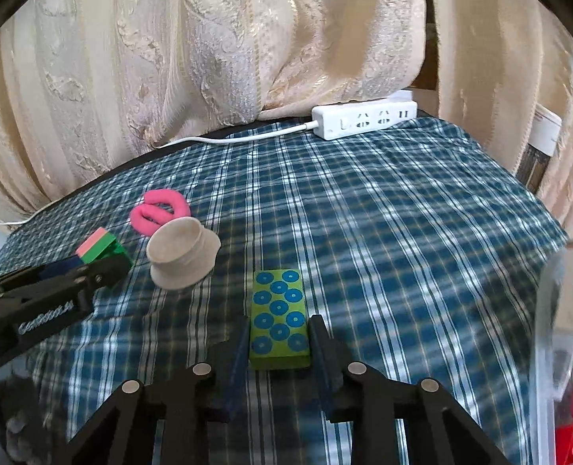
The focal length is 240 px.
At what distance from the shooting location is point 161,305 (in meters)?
0.156

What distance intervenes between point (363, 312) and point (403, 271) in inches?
1.71

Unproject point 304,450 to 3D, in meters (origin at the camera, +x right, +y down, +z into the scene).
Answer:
(0.010, 0.105, 0.083)

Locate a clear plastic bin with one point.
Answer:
(557, 317)

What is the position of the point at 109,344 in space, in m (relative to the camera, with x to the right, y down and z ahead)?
(-0.134, 0.080, 0.134)

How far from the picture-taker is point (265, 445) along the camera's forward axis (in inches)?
3.42

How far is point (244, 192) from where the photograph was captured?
0.802 feet

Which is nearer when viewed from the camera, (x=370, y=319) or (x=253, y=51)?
(x=370, y=319)

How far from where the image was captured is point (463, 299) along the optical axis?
12.6cm

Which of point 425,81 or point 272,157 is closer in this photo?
point 272,157

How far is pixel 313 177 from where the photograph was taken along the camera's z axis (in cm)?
24.9

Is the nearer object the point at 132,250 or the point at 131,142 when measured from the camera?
the point at 132,250

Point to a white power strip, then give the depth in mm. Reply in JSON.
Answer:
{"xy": [363, 120], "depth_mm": 313}

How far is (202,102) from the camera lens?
33.5 centimetres

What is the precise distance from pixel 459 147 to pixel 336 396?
0.373 meters

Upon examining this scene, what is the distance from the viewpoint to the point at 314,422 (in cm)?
9.4

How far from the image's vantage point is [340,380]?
0.226 feet

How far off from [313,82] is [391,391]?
39.8 centimetres

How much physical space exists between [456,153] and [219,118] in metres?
0.360
